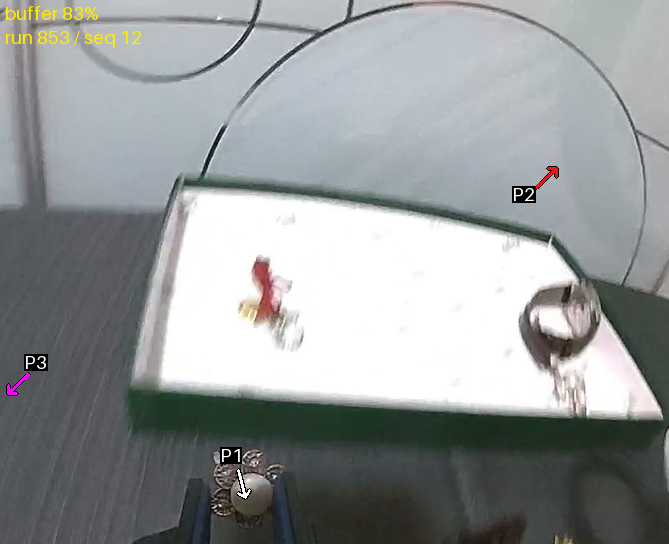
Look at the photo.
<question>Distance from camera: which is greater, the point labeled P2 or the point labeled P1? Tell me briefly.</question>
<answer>The point labeled P2 is deeper.</answer>
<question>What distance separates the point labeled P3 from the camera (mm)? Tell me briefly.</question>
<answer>Looks like 204 mm.</answer>
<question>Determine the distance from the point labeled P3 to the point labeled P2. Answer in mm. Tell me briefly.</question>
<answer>Just about 492 mm.</answer>
